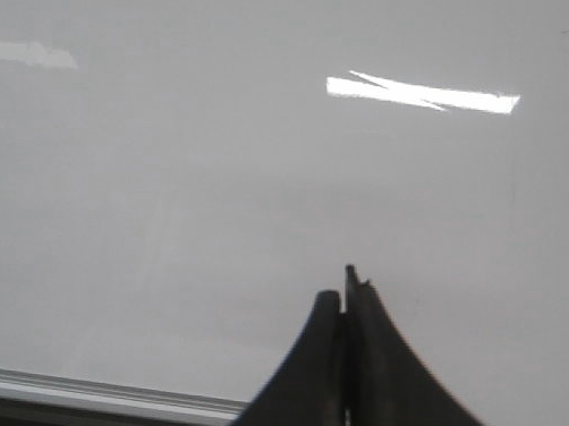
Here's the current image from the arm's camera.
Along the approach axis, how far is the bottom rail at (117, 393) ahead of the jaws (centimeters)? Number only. 18.9
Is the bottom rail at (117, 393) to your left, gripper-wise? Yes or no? Yes.
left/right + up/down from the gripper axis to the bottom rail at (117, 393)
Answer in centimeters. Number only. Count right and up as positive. (-14.5, -18.3)
